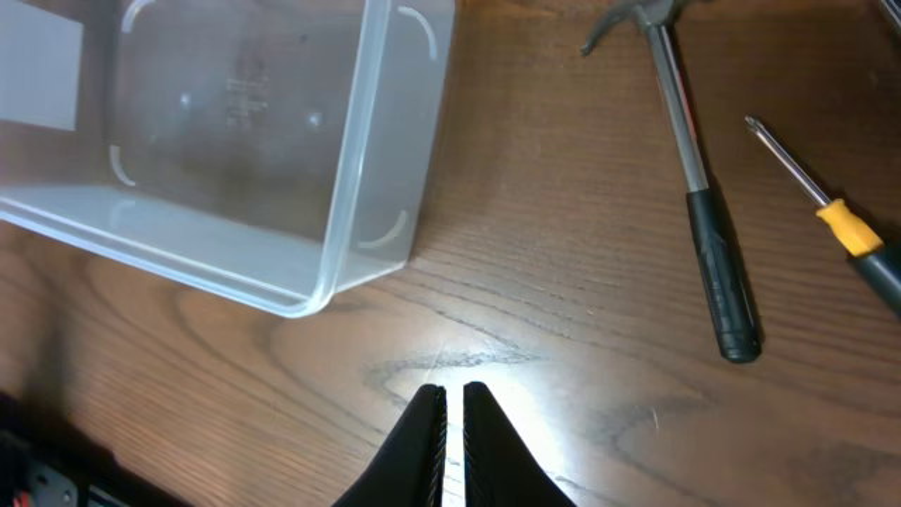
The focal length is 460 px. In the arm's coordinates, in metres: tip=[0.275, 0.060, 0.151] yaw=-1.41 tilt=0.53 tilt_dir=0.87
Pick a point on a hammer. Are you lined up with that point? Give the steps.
Hammer: at (734, 311)
Where the gripper would land: (554, 305)
Offset right in the image ≈ 0.082 m
Offset up in the image ≈ 0.004 m
Image right, in the arm's axes = (cos(yaw), sin(yaw)) = (cos(-1.41), sin(-1.41)) = (0.160, -0.987)
Image up, in the arm's axes = (-sin(yaw), cos(yaw)) = (0.987, 0.160)
Move = offset right * image right + offset up * image up = 0.082 * (0.160, -0.987) + 0.004 * (0.987, 0.160) = (0.017, -0.080) m
New position = tip + move = (0.275, 0.060) + (0.017, -0.080) = (0.292, -0.020) m
Distance to move = sqrt(0.017^2 + (-0.080)^2) = 0.082 m
Lined up (within 0.02 m)? 0.082 >= 0.02, so no
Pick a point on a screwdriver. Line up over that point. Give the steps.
Screwdriver: at (874, 255)
Where the gripper would land: (554, 305)
Offset right in the image ≈ 0.130 m
Offset up in the image ≈ 0.031 m
Image right, in the arm's axes = (cos(yaw), sin(yaw)) = (cos(-1.41), sin(-1.41)) = (0.160, -0.987)
Image up, in the arm's axes = (-sin(yaw), cos(yaw)) = (0.987, 0.160)
Move = offset right * image right + offset up * image up = 0.130 * (0.160, -0.987) + 0.031 * (0.987, 0.160) = (0.051, -0.123) m
New position = tip + move = (0.275, 0.060) + (0.051, -0.123) = (0.326, -0.063) m
Distance to move = sqrt(0.051^2 + (-0.123)^2) = 0.133 m
Lined up already (within 0.02 m)? 0.133 >= 0.02, so no
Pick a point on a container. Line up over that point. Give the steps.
Container: at (217, 121)
Where the gripper would land: (554, 305)
Offset right in the image ≈ -0.239 m
Offset up in the image ≈ 0.119 m
Image right, in the arm's axes = (cos(yaw), sin(yaw)) = (cos(-1.41), sin(-1.41)) = (0.160, -0.987)
Image up, in the arm's axes = (-sin(yaw), cos(yaw)) = (0.987, 0.160)
Move = offset right * image right + offset up * image up = -0.239 * (0.160, -0.987) + 0.119 * (0.987, 0.160) = (0.079, 0.255) m
New position = tip + move = (0.275, 0.060) + (0.079, 0.255) = (0.354, 0.315) m
Distance to move = sqrt(0.079^2 + 0.255^2) = 0.267 m
Lined up already (within 0.02 m)? 0.267 >= 0.02, so no
